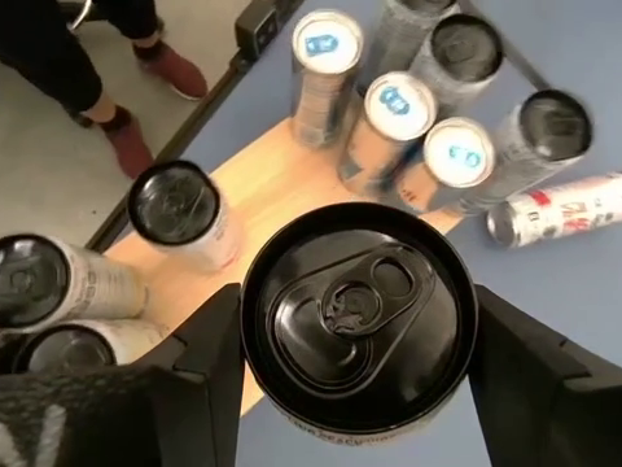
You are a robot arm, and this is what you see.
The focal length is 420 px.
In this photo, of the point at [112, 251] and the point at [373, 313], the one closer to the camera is the point at [373, 313].
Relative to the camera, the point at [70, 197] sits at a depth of 45.5 in.
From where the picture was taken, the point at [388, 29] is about 12.3 in away.
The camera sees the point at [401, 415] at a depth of 3.4 in.
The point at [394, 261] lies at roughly 3.7 in from the camera.
